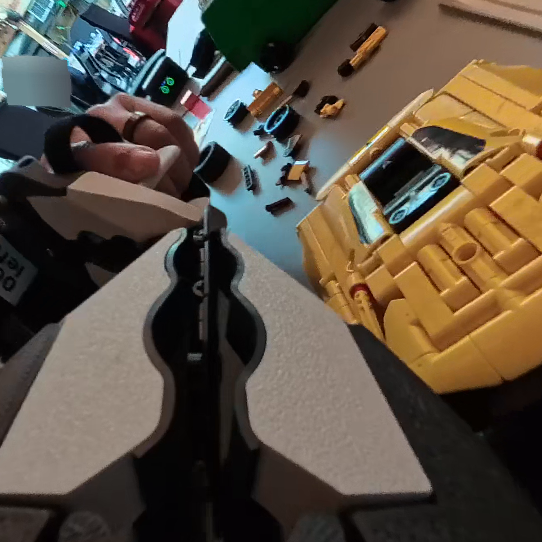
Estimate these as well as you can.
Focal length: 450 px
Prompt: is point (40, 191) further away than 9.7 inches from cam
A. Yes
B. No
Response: B

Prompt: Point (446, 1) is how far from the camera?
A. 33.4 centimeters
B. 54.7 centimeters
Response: A

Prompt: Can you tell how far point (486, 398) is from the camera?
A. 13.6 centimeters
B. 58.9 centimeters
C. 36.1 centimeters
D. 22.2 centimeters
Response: A

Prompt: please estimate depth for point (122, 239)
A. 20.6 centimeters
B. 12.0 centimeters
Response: A

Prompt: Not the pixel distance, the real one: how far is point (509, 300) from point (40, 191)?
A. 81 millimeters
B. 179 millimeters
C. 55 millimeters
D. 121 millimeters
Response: B

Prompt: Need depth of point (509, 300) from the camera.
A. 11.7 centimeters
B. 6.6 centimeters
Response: A

